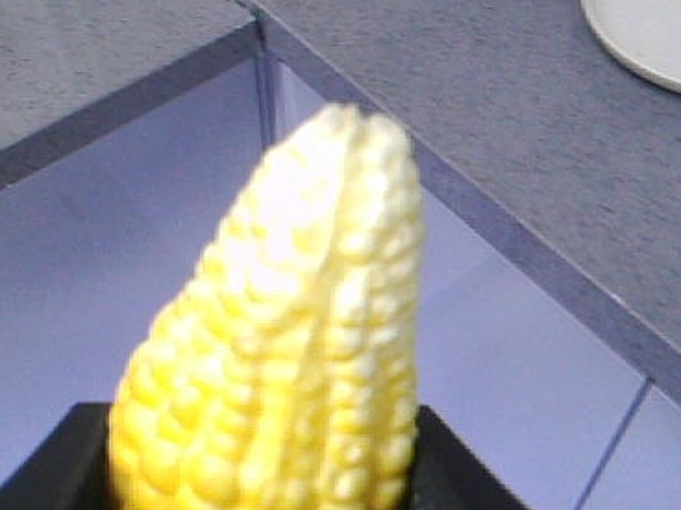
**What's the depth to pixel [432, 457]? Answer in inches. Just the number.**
4.1

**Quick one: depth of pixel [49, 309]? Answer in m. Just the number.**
0.802

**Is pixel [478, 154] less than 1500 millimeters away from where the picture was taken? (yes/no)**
Yes.

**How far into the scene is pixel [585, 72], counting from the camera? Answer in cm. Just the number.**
69.4

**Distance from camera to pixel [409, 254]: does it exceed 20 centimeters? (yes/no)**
No.

